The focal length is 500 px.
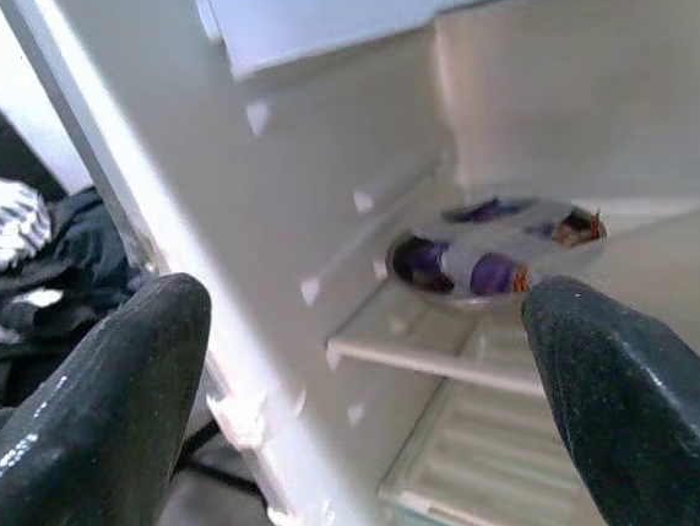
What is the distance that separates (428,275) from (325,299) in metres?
0.08

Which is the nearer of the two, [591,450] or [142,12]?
[591,450]

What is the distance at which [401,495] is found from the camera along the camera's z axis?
0.42 m

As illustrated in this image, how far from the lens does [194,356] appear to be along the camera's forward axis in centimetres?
8.9

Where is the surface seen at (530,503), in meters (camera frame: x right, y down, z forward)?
(0.137, 0.183, 0.380)

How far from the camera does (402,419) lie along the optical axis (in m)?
0.45

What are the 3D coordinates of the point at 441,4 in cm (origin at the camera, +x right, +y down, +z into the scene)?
(3.5, -9.9, 19.2)

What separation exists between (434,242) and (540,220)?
0.08 metres

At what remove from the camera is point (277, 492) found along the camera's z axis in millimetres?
348

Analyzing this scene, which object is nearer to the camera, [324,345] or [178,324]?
[178,324]

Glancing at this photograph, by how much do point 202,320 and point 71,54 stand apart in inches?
7.68

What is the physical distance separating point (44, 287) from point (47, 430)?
819mm

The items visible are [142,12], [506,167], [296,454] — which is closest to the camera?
[142,12]

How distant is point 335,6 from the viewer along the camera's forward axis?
0.713 feet

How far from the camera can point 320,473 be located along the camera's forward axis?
0.38 meters

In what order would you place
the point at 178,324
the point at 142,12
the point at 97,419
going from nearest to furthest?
the point at 97,419, the point at 178,324, the point at 142,12

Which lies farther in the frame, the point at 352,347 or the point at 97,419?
the point at 352,347

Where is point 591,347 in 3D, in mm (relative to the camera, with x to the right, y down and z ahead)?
(37, 13, 76)

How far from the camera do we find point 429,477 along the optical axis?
423 mm

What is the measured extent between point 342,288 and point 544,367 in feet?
0.93

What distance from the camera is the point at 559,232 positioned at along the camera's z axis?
13.84 inches

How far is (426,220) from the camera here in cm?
44.7

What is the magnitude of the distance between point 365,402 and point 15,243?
0.68m
